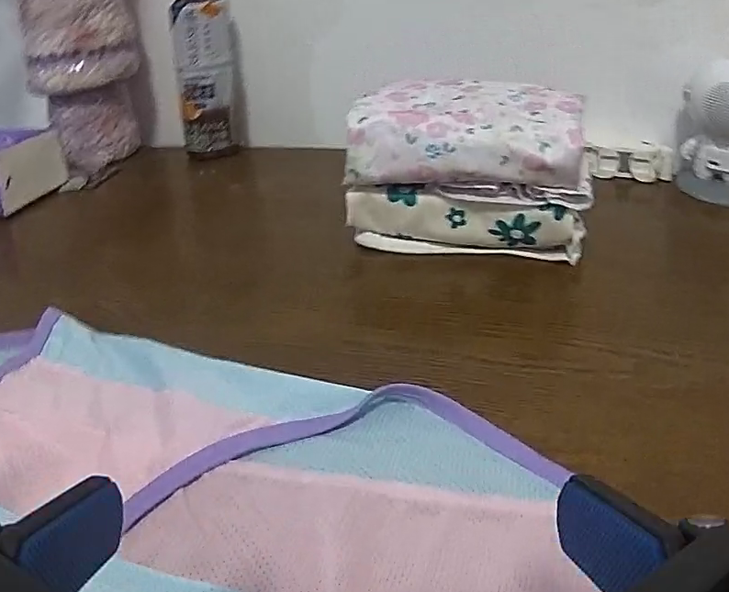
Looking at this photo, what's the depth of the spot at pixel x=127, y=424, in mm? ~333 millimetres
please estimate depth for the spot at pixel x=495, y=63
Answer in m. ~0.66 metres
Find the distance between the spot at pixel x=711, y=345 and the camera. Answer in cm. ~38 centimetres
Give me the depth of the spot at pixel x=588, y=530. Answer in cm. ~12 centimetres
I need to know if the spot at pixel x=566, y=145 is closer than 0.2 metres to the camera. Nope
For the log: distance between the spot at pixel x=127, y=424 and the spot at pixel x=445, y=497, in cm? ~16 centimetres
